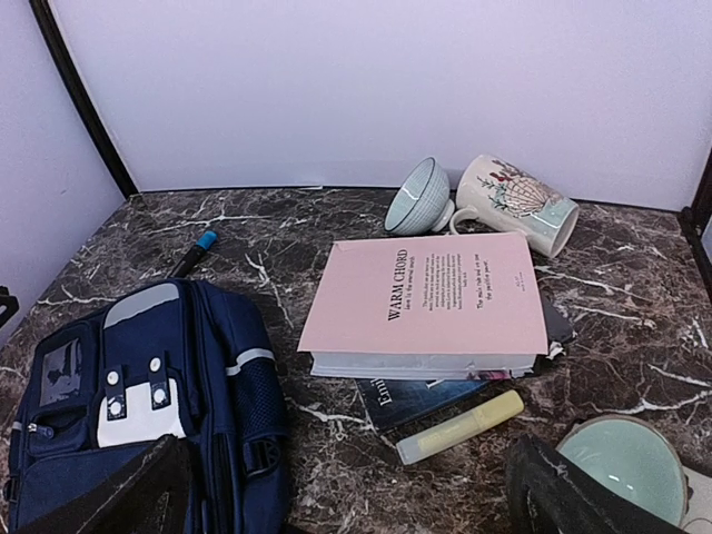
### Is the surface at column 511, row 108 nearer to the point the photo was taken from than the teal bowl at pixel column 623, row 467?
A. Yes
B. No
B.

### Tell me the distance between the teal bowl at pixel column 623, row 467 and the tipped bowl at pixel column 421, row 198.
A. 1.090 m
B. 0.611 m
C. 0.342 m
C.

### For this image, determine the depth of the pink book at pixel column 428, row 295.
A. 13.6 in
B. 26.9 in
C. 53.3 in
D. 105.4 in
A.

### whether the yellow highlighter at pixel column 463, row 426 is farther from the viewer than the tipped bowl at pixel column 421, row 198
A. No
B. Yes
A.

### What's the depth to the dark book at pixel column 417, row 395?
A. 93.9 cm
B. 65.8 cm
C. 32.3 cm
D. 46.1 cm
C.

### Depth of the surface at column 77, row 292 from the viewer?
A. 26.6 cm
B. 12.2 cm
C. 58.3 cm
C.

